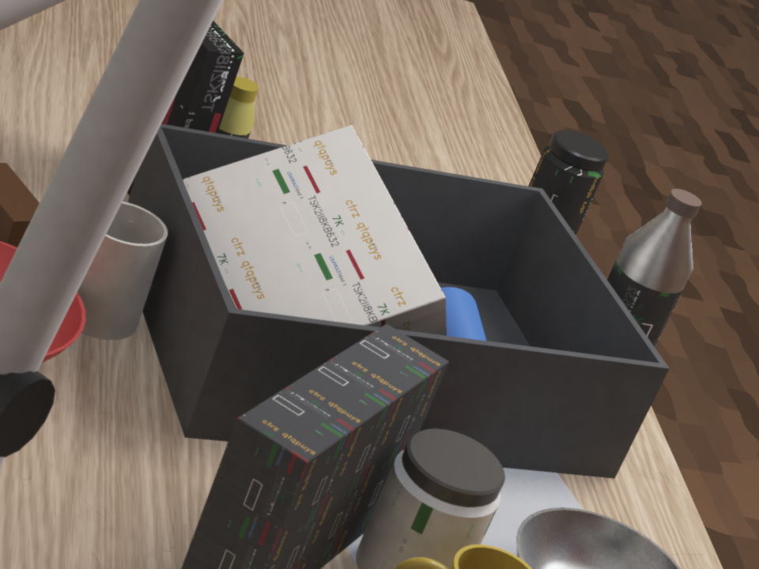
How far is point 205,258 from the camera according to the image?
145.8 cm

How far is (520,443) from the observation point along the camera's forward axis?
155.9cm

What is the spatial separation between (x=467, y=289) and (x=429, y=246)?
0.219 feet

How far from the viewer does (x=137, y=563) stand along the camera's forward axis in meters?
1.30

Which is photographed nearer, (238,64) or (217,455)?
(217,455)

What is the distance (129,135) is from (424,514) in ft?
1.34

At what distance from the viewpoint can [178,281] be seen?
1.51 meters

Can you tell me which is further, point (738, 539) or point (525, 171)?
point (738, 539)

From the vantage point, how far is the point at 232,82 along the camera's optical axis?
1.67 m

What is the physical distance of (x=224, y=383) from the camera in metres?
1.43

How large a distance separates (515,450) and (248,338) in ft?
0.92

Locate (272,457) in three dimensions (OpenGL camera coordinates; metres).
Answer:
(-0.070, -0.114, -1.209)

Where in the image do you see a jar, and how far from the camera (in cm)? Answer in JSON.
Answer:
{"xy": [432, 501], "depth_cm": 131.2}

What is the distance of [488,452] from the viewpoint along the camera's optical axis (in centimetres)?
136.1

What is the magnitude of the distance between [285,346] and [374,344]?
0.10 m

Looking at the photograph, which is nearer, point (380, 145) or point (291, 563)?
point (291, 563)

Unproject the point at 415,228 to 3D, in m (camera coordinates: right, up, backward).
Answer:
(0.035, 0.054, -1.770)

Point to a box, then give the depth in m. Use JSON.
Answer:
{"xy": [316, 237], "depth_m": 1.530}

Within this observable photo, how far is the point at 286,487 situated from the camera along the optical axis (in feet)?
3.97
